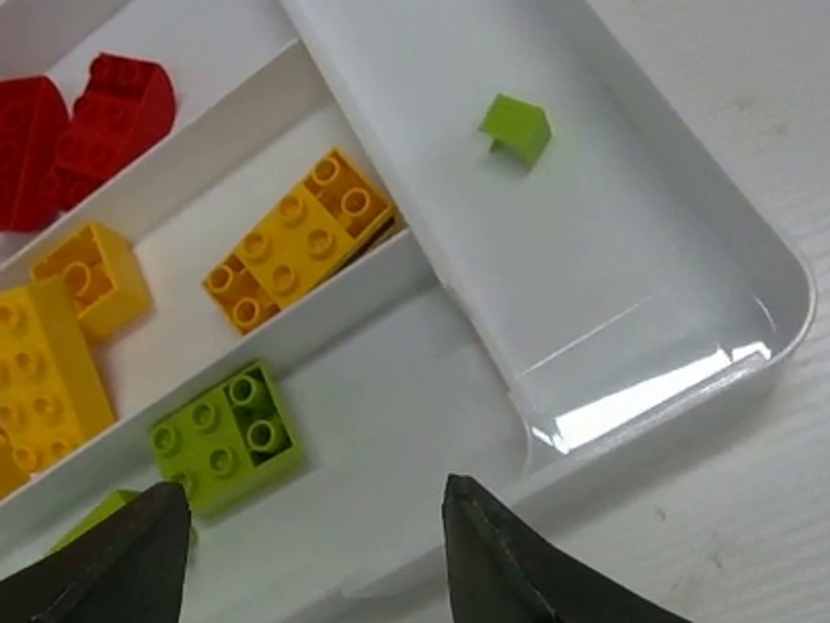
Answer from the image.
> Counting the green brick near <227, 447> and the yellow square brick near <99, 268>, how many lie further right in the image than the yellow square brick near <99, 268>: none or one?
one
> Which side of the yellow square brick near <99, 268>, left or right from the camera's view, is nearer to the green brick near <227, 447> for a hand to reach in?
right
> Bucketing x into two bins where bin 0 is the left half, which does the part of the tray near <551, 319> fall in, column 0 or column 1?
column 1
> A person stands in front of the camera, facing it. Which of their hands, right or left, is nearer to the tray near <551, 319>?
left
